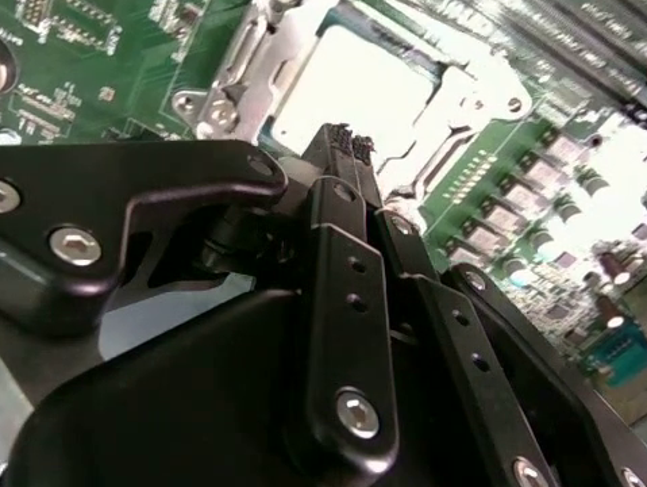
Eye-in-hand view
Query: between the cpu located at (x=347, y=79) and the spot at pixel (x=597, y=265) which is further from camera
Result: It's the spot at pixel (x=597, y=265).
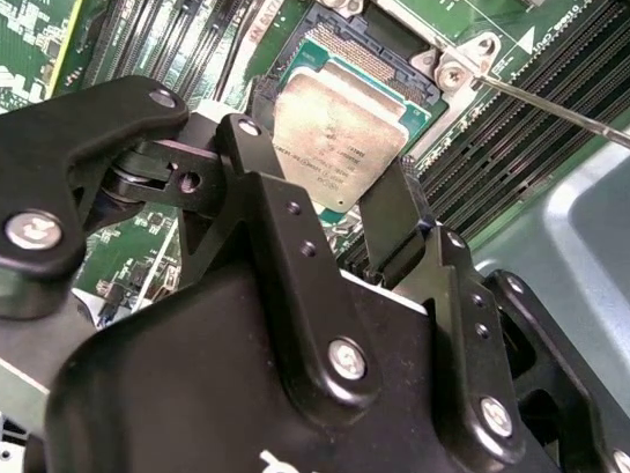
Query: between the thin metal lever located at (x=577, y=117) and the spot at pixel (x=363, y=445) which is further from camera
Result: It's the thin metal lever located at (x=577, y=117).
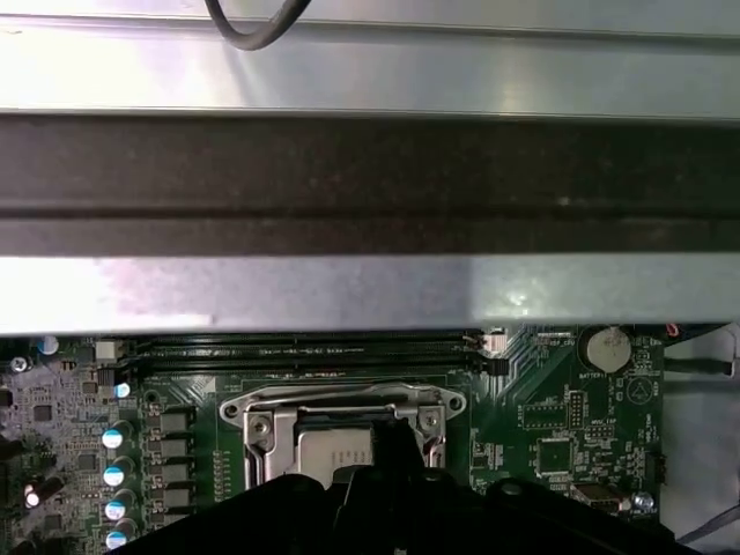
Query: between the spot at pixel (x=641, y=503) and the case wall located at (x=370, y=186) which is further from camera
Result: It's the spot at pixel (x=641, y=503).
